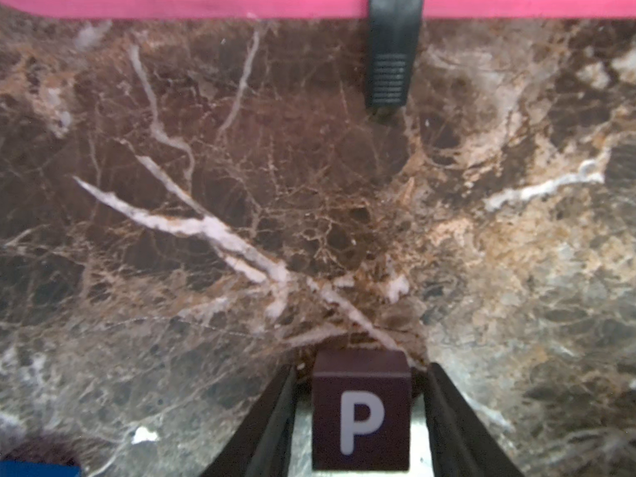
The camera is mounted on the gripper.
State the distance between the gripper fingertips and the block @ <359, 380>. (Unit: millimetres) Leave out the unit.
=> 13
